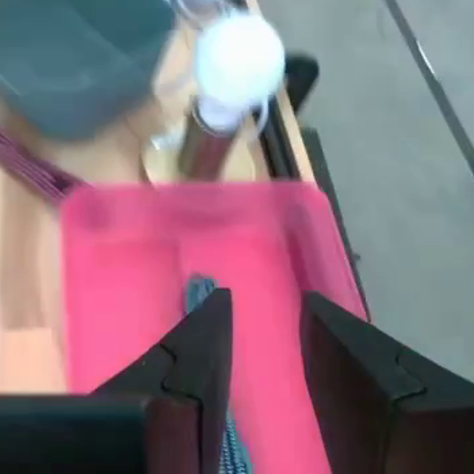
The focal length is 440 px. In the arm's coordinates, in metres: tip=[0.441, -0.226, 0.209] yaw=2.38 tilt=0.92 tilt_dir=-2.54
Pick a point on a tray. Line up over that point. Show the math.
Tray: pixel (259, 312)
Going straight down, the gripper lands at: (154, 421)
Error right in the image ≈ 0.073 m
Error up in the image ≈ 0.080 m
Image right, in the arm's axes = (cos(yaw), sin(yaw)) = (cos(2.38), sin(2.38)) = (-0.724, 0.690)
Image up, in the arm's axes = (-sin(yaw), cos(yaw)) = (-0.690, -0.724)
Move = error right × image right + error up × image up = 0.073 × (-0.724, 0.690) + 0.080 × (-0.690, -0.724) = (-0.108, -0.008) m
New position = tip + move = (0.441, -0.226) + (-0.108, -0.008) = (0.333, -0.234) m
Length of the move = √((-0.108)² + (-0.008)²) = 0.108 m
Lined up to begin with (within 0.02 m)? 0.108 ≥ 0.02, so no
